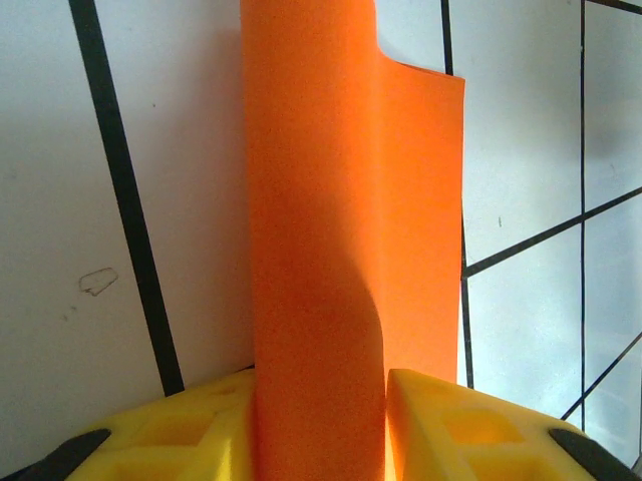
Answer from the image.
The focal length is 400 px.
When the spot at pixel (x=551, y=72) and the spot at pixel (x=189, y=130) are compared by distance to the camera, the closer is the spot at pixel (x=189, y=130).
The distance between the camera and the spot at pixel (x=114, y=123) comes out to 7 centimeters.
The range from the camera to the spot at pixel (x=490, y=421) is 7 centimeters.
From the viewpoint of this photo, the spot at pixel (x=604, y=462) is 6 centimeters away.
The range from the camera to the spot at pixel (x=100, y=255) is 7 centimeters.
Relative to the camera, the spot at pixel (x=171, y=410) sits at a depth of 7 centimeters.
Measured point to point, the spot at pixel (x=171, y=410) and the spot at pixel (x=114, y=123) are 5 centimeters apart.
